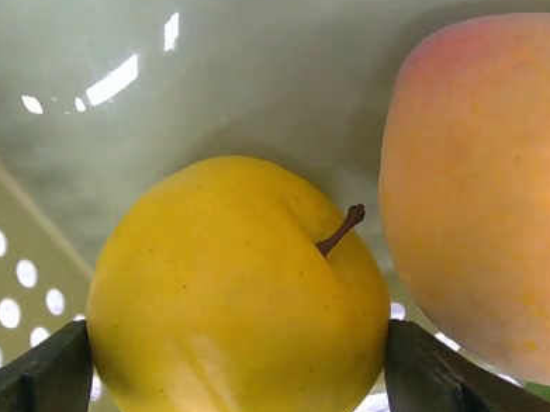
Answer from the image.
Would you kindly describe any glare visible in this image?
There are bright white reflections on the shiny surface at the upper left.

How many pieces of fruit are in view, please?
Two

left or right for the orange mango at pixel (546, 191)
right

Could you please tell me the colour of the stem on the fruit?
Dark brown

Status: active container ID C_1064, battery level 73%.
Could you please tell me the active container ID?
C_1064

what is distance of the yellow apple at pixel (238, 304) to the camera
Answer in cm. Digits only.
11.5

